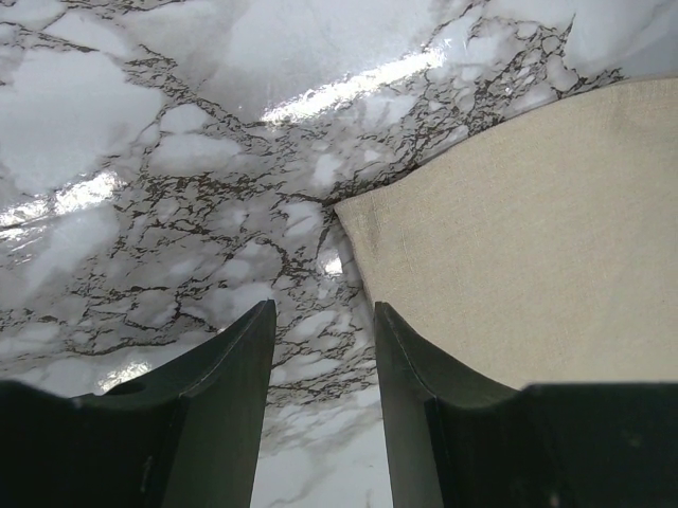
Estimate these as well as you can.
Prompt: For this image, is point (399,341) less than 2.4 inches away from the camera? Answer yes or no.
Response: No

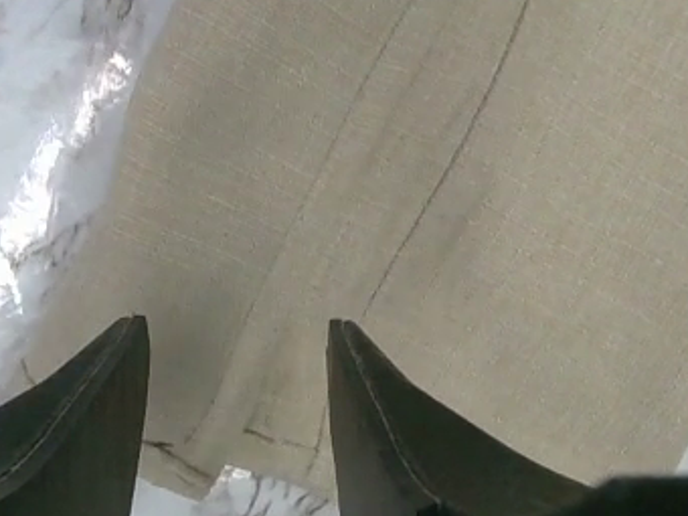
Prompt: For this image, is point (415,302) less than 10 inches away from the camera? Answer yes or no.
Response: Yes

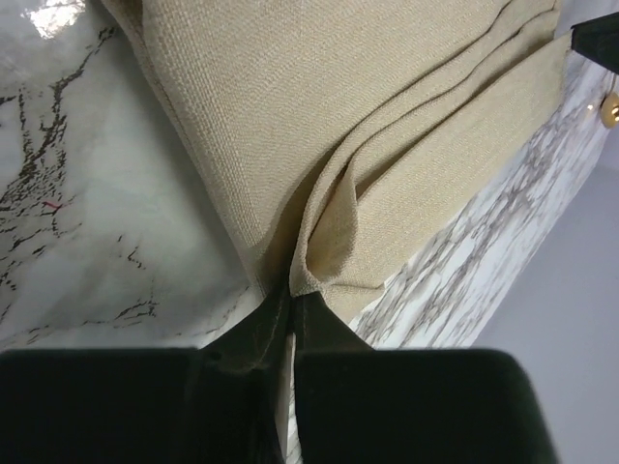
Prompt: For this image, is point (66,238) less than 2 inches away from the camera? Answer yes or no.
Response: No

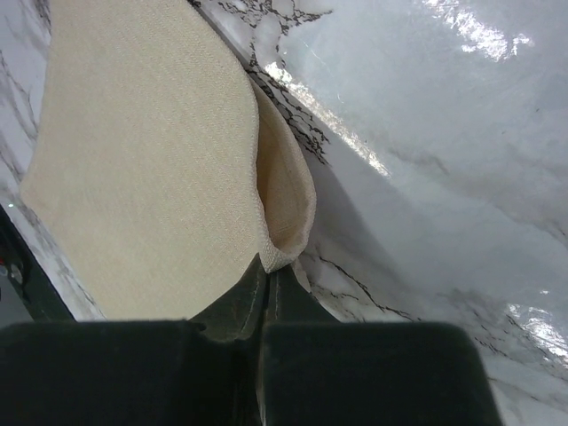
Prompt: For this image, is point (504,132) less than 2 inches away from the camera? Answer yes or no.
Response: No

